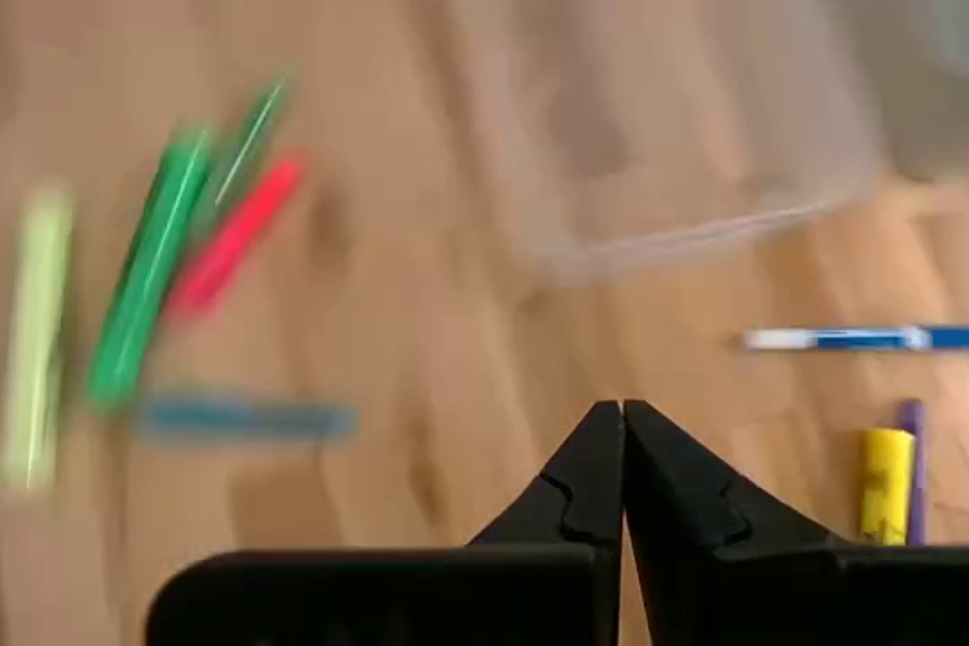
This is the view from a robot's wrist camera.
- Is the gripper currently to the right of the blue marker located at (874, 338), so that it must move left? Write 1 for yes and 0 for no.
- 0
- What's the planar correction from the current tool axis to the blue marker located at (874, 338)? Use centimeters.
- Right by 13.7 cm / down by 5.0 cm.
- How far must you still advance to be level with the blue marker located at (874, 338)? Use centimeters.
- Roughly 16.7 cm.
